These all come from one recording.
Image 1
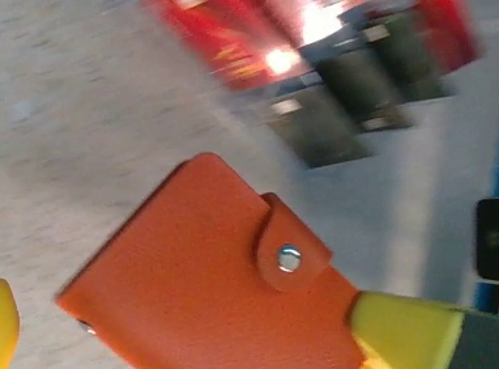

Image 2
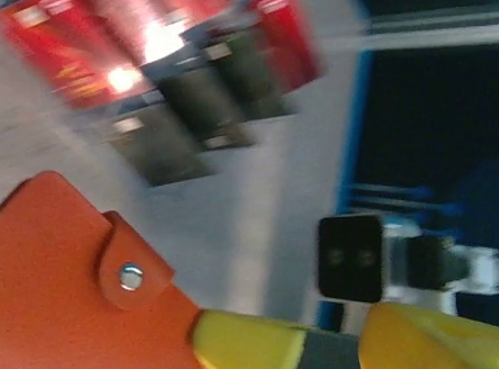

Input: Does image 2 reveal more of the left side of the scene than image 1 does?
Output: No
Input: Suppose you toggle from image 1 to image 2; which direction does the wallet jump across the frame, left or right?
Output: Left
